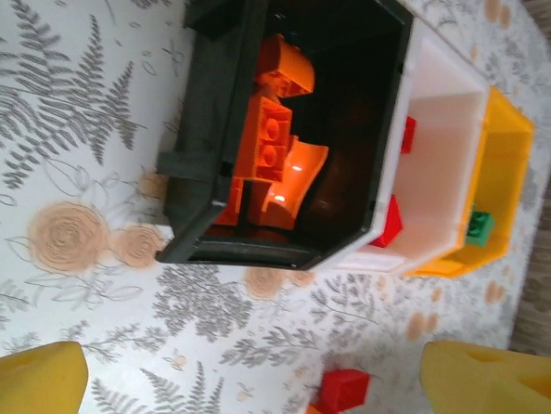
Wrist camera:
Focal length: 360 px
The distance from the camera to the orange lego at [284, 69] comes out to 9.1 inches.
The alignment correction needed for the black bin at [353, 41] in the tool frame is 2.6 inches right and 3.0 inches up.
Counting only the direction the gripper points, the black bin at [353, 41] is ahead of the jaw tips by 8.4 inches.
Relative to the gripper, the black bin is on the right.
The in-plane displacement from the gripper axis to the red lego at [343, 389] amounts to 3.2 inches right and 8.7 inches down.
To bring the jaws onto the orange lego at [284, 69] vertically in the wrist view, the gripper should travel 2.4 inches up.
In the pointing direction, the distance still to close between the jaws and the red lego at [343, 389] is 6.7 inches.
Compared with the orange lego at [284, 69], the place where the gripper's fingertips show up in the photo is lower.
